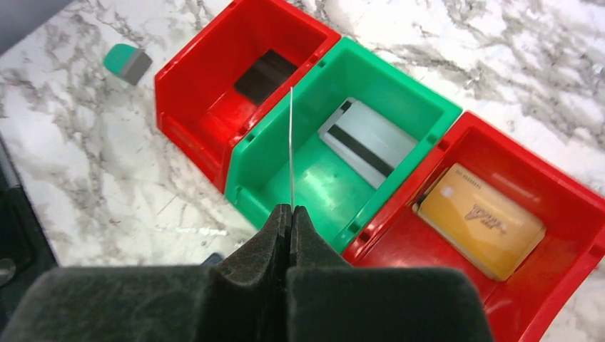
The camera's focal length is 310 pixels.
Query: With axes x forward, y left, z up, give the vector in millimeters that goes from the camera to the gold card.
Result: (261, -158, -47)
